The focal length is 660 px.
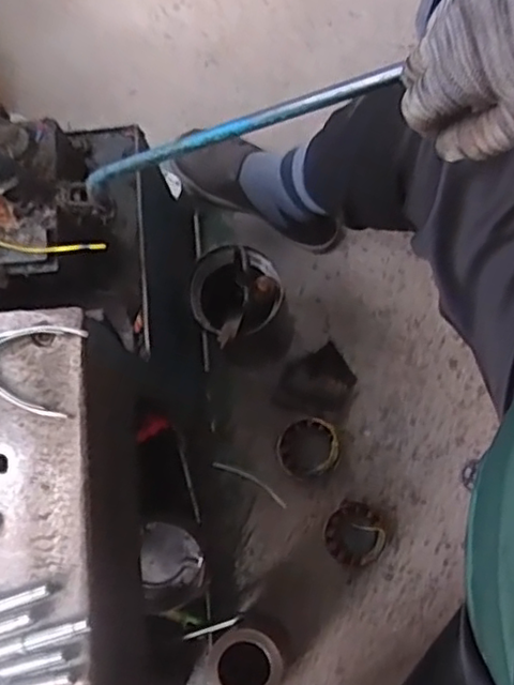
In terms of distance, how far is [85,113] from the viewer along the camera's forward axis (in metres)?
1.120

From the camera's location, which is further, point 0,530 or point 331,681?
point 331,681

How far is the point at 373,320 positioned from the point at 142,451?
14.79 inches

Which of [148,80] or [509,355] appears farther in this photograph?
[148,80]

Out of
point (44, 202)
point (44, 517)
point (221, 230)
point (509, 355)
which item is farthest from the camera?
point (221, 230)

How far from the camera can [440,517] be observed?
871mm

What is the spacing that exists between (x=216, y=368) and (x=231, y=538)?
24.2cm

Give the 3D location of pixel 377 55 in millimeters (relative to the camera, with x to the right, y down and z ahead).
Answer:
(202, -464, 1118)

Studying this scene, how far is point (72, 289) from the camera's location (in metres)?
0.686

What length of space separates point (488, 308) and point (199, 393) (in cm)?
49.3

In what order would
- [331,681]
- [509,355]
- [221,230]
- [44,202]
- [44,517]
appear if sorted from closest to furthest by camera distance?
[44,517] < [509,355] < [44,202] < [331,681] < [221,230]

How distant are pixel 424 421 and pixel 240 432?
10.43 inches

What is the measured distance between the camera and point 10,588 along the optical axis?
485 mm

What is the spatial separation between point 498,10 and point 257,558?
0.732 meters

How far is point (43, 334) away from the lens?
1.769ft

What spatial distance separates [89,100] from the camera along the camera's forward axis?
1.122 metres

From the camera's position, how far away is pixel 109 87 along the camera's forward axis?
1.124 meters

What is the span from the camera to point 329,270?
3.256ft

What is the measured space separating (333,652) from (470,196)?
629 millimetres

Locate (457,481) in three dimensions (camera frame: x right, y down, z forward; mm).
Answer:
(282, 195, 882)

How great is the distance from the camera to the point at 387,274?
3.226ft

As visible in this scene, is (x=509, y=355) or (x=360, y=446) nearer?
(x=509, y=355)

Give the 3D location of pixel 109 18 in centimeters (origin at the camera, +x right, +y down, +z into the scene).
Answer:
(-23.1, -52.1, 118.5)
